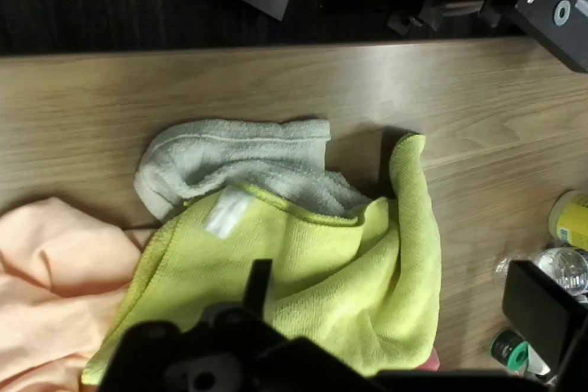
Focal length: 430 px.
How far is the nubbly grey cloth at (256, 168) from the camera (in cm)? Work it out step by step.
Physical size ≈ 14.0 cm
Opposite edges: (136, 171), (325, 167)
Size in the image = √((325 - 136)² + (171 - 167)²) = 189 px
Distance from the camera = focal length · physical size / size in the image = 430 · 14.0 / 189 = 31.9 cm
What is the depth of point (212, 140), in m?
0.289
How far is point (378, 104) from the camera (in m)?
0.365
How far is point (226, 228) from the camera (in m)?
0.280
